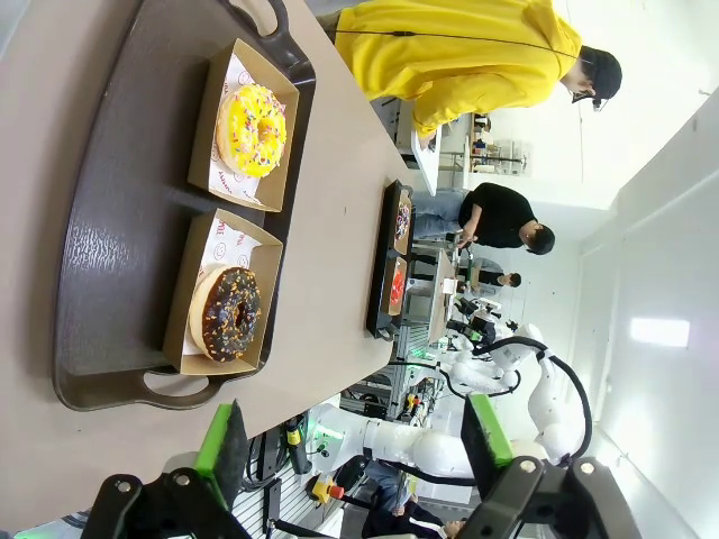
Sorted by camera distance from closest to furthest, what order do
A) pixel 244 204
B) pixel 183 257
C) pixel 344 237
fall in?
pixel 183 257 < pixel 244 204 < pixel 344 237

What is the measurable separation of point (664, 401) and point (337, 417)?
2588 mm

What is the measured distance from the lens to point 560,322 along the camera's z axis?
440.9 cm

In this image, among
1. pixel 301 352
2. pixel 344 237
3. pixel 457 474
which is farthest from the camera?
pixel 457 474

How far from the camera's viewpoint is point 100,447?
26.1 cm

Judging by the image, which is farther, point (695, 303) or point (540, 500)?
point (695, 303)

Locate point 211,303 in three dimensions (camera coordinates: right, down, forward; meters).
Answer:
(-0.129, 0.025, 0.341)

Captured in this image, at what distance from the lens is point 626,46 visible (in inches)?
101.64

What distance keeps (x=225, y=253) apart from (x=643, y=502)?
319.5cm

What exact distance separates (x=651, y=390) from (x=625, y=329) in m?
0.827

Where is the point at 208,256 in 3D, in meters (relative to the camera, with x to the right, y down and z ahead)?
(-0.142, -0.018, 0.368)

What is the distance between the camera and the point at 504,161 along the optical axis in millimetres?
4238

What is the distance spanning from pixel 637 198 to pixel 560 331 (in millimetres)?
1866

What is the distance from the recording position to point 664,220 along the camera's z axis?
8.745 ft

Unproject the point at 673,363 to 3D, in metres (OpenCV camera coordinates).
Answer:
(2.275, 0.636, 2.265)

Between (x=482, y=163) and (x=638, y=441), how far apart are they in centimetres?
327.8

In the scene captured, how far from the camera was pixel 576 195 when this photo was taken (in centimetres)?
398.1

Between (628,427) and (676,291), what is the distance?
1.209 metres

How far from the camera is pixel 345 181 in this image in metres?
0.701

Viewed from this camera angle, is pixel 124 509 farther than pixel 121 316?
No

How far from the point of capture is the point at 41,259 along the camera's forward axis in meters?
0.207

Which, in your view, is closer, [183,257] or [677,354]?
[183,257]

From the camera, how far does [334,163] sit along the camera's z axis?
643 mm
